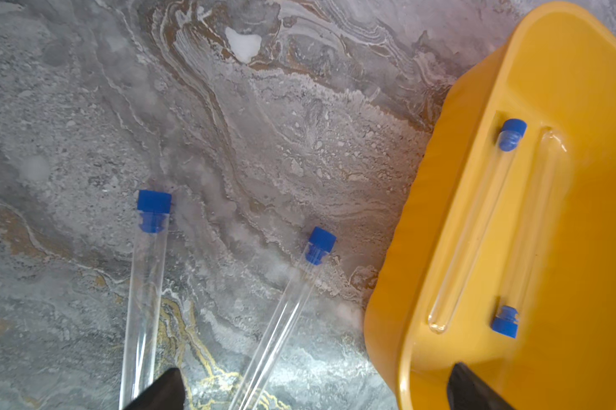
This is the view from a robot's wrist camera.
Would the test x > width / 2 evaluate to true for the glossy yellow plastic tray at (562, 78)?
Yes.

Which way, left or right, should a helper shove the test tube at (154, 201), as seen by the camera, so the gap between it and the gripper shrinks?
Right.

